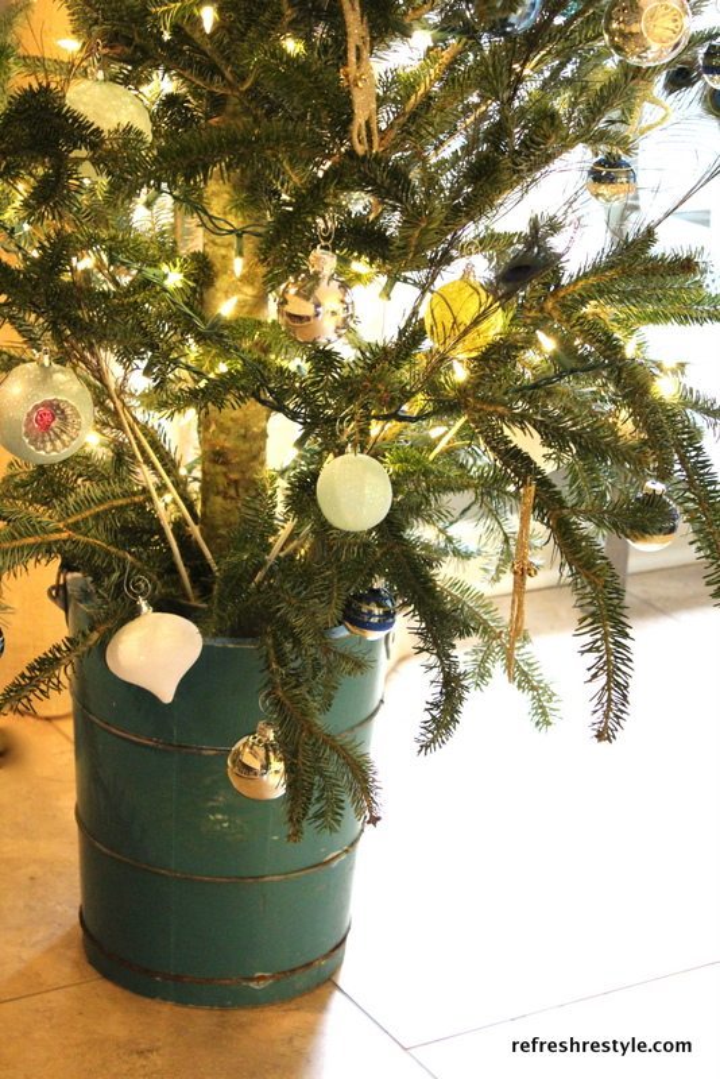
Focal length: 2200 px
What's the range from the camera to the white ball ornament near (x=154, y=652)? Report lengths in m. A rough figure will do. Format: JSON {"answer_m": 2.1}
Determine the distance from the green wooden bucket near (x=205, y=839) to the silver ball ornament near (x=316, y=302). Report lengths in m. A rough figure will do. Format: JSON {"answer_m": 0.7}
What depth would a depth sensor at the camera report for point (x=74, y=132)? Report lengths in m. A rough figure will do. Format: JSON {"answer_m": 2.0}
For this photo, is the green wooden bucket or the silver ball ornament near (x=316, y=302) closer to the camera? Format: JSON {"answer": "silver ball ornament"}
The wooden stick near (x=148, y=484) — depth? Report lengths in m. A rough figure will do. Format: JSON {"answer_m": 2.2}
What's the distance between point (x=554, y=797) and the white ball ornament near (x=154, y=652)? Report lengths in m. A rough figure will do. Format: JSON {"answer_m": 1.1}
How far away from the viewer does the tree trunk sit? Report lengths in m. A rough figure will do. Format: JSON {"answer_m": 2.4}
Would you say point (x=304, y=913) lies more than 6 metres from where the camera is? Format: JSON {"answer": false}
